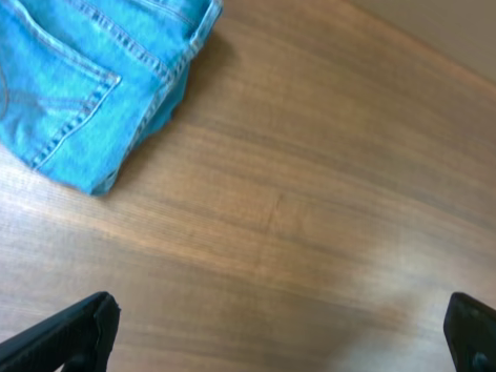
[INFO] gripper tip distance to the denim shorts @ (x=68, y=66): 0.308 m
